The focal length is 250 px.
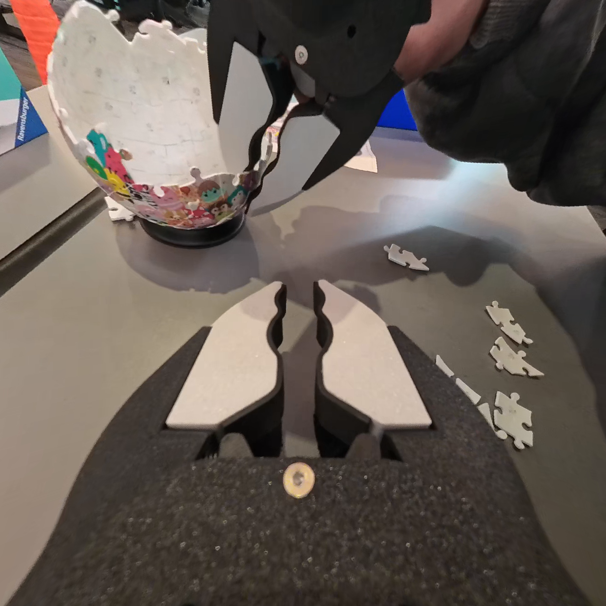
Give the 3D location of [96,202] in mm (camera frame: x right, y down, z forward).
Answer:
(-180, -87, 221)

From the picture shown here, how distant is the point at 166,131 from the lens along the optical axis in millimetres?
220

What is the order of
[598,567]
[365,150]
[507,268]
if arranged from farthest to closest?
[365,150], [507,268], [598,567]

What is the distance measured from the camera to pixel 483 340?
0.222 meters

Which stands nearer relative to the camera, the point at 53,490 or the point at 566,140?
the point at 53,490

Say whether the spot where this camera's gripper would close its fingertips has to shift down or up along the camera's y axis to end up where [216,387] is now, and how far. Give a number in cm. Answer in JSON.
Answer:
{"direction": "down", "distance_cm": 3.3}

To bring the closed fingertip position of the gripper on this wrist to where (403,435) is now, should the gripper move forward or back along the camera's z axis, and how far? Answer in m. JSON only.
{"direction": "back", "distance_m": 0.083}

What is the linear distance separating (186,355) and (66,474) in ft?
0.368

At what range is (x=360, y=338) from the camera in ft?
0.290

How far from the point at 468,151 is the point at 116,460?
27.3 cm

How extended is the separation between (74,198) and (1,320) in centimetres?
11.8

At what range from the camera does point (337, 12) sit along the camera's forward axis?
101mm

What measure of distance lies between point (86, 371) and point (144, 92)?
0.686 feet

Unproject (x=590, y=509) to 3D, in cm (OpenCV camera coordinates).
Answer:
(18.5, 13.3, 16.4)

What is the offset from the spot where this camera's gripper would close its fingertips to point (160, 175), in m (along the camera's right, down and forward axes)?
(-0.126, -0.104, 0.084)

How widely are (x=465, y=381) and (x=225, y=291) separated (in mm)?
199

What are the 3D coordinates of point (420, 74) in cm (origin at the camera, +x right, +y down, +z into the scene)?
(6.3, -12.4, 13.7)

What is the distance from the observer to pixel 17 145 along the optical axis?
0.774 feet

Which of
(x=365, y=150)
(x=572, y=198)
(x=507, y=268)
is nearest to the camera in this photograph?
(x=572, y=198)

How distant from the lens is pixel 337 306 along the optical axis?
0.105 metres

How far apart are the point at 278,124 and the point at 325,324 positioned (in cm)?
37.2

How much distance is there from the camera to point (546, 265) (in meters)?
0.302

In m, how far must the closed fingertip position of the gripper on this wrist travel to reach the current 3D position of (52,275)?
0.178

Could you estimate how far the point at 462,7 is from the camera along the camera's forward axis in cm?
12.3

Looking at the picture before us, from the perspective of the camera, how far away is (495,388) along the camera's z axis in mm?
199

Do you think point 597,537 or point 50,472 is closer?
point 50,472

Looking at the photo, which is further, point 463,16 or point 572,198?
point 572,198
